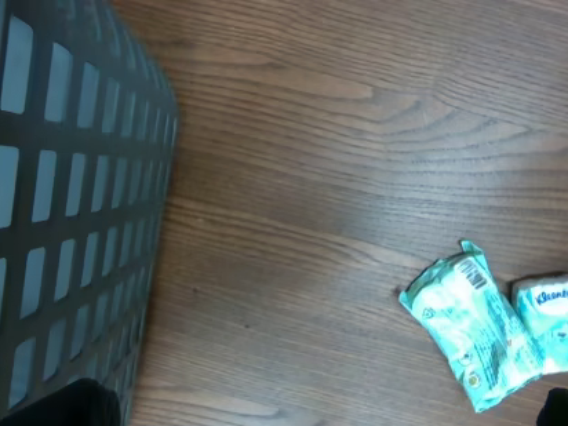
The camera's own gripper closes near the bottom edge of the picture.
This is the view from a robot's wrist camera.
does the teal foil packet near (452, 298) fall within 48 cm of gripper tips
yep
does the grey lattice basket near (72, 133) fall within 20 cm of gripper tips
yep
